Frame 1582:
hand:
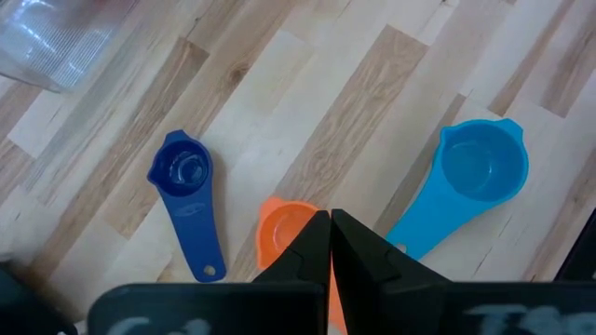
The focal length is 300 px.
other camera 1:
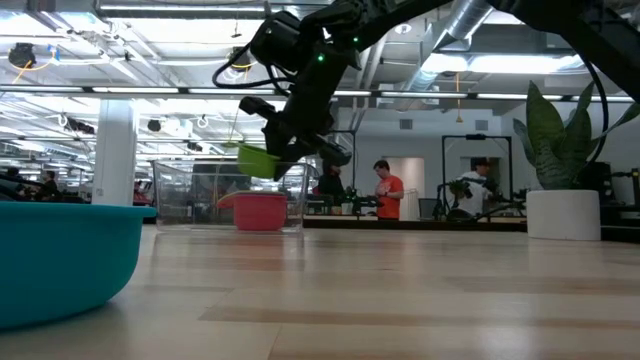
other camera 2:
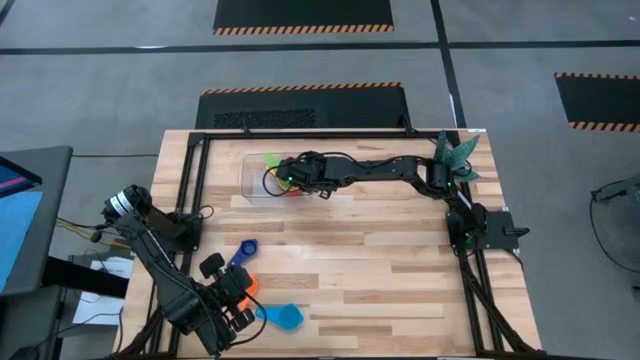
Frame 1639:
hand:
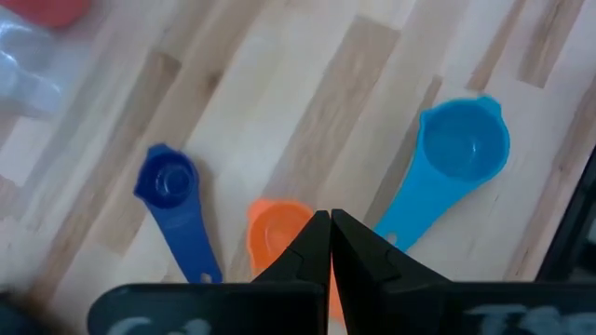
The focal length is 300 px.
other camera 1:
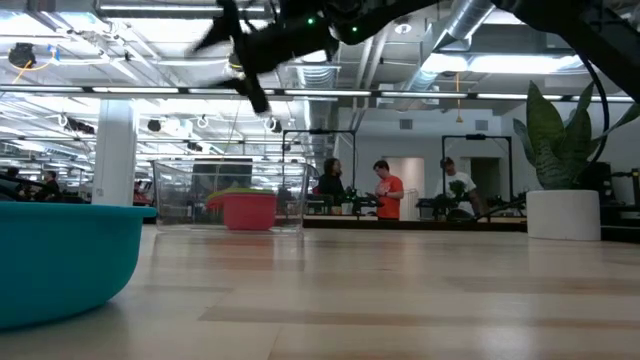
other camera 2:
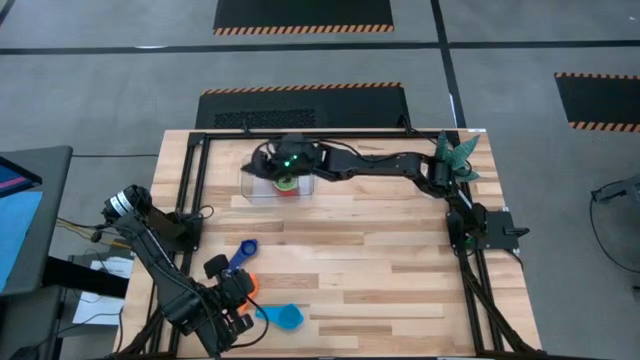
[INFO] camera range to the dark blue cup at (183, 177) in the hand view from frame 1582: 11.0 inches
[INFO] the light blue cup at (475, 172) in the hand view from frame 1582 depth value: 10.1 inches
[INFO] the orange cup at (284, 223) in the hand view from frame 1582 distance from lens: 10.0 inches
